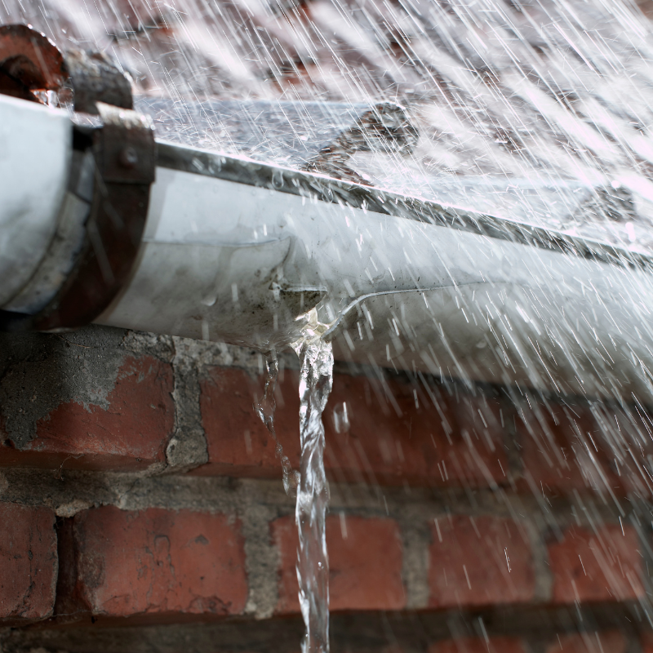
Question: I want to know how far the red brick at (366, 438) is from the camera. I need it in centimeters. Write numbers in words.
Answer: sixty-seven centimetres

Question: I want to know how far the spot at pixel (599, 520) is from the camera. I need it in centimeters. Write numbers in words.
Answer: eighty centimetres

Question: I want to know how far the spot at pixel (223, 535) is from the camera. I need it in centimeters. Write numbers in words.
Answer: sixty-two centimetres

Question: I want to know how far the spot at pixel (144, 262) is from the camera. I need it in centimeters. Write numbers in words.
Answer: forty-three centimetres

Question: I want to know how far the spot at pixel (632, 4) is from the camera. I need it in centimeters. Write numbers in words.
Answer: seventy-seven centimetres

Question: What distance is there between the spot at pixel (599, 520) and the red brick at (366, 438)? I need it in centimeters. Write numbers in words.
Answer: twenty-five centimetres

